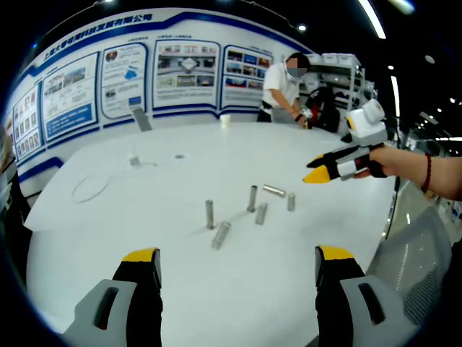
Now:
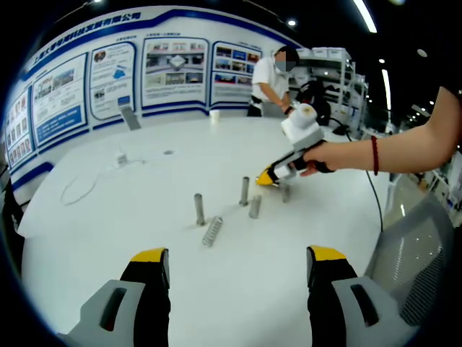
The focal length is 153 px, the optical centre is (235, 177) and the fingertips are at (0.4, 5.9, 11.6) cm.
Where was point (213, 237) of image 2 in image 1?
[221, 240]
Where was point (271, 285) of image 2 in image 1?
[274, 287]
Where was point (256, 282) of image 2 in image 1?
[260, 284]
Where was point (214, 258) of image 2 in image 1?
[221, 261]
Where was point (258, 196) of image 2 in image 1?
[265, 203]
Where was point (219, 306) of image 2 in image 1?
[223, 305]
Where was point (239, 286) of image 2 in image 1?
[243, 287]
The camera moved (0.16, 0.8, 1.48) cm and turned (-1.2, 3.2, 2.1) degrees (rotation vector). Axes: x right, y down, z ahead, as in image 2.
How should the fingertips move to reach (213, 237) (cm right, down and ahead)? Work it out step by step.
In image 1: (221, 240)
Lens distortion: small
With the camera's turn undone = (221, 240) rotated by (1.2, -3.2, -2.1) degrees = (215, 237)
Shift in x = 215 − 213 = 2 px, too small to triangulate
Depth ≈ 21.8 cm
Right of the camera ≈ -3.3 cm
Down from the camera ≈ 9.0 cm
Offset = (right, down, depth) − fingertips = (-3.3, 9.0, 21.8) − (0.4, 5.9, 11.6) = (-3.7, 3.1, 10.2) cm
Between the fingers? no
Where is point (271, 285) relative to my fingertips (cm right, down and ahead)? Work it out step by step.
In image 1: (274, 287)
Lens distortion: too large to triangulate
Depth ≈ 15.5 cm
Right of the camera ≈ 4.6 cm
Down from the camera ≈ 13.6 cm
Offset = (right, down, depth) − fingertips = (4.6, 13.6, 15.5) − (0.4, 5.9, 11.6) = (4.2, 7.7, 3.9) cm
Between the fingers? no
